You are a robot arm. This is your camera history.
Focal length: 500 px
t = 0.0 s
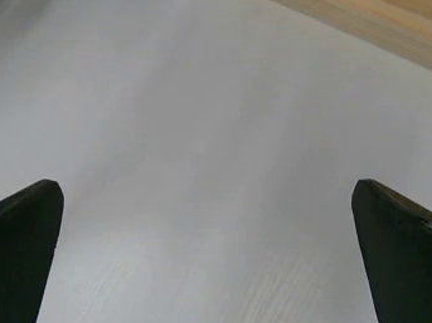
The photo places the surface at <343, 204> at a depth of 40.7 cm.
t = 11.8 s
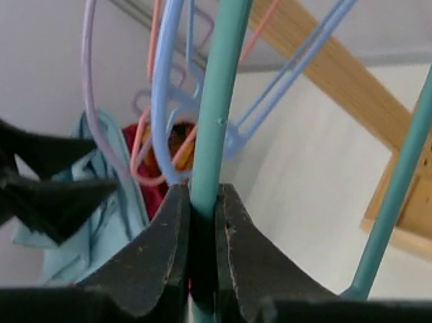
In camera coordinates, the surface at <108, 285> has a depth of 7.8 cm.
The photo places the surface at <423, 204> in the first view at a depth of 38.8 cm.
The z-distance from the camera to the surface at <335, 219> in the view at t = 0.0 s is 40.5 cm.
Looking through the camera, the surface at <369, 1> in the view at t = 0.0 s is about 39.2 cm away.
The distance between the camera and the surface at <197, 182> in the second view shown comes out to 12.3 cm.
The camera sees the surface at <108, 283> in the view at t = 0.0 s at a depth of 45.2 cm.
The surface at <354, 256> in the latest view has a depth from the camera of 64.8 cm.
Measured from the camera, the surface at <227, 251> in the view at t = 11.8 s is 9.4 cm away.
